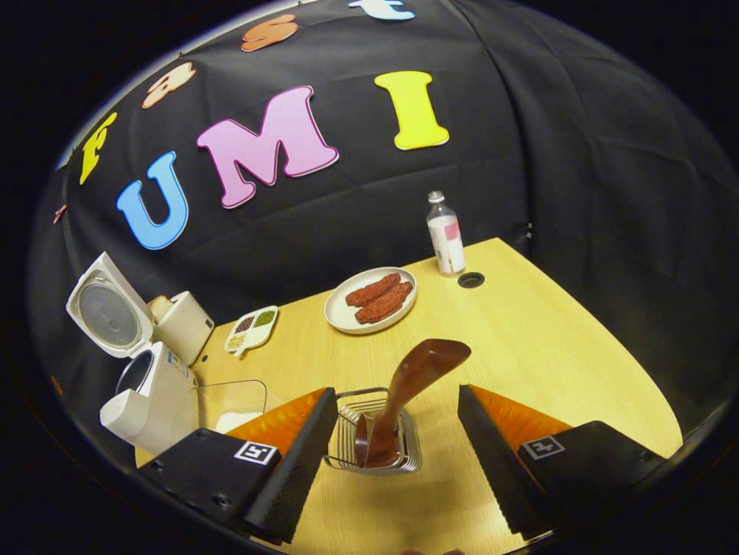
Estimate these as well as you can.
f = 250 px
[INFO] depth of pixel (x=541, y=132): 468mm
[INFO] range offset pixel (x=237, y=268) behind pixel (x=596, y=331): 455mm
[INFO] Euclidean pixel (x=581, y=289)–pixel (x=237, y=268): 1091mm
